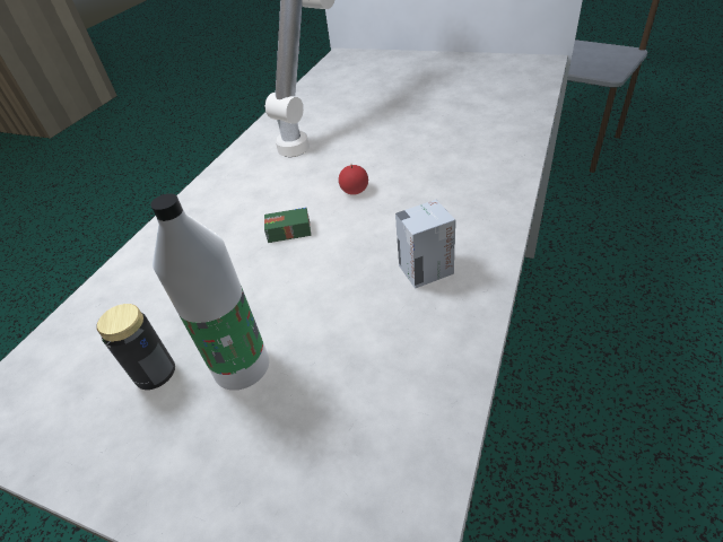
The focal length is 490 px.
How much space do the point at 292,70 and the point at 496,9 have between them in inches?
29.04

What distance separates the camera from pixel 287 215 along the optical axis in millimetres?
966

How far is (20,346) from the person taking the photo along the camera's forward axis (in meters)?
0.83

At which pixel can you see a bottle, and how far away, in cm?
(208, 296), 58.9 cm

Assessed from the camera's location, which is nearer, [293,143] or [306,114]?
[293,143]

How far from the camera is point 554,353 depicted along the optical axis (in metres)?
1.68

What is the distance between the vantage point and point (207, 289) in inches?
22.93

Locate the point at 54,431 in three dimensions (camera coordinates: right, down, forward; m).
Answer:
(-0.443, 0.232, 0.702)

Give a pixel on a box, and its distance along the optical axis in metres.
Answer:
[287, 225], 0.942 metres

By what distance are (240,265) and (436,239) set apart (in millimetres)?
382

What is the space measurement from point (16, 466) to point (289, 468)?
1.262 feet

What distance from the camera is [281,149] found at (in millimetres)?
1185

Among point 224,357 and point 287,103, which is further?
point 287,103

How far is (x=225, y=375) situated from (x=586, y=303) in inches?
60.56

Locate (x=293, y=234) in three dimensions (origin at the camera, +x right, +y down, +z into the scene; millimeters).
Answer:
(-134, -72, 956)

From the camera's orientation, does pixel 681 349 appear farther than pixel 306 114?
Yes

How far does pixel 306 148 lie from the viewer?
1.20 meters

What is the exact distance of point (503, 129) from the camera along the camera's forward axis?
118.7cm

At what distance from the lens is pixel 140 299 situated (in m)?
0.88

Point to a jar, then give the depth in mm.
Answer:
(136, 346), 669 mm
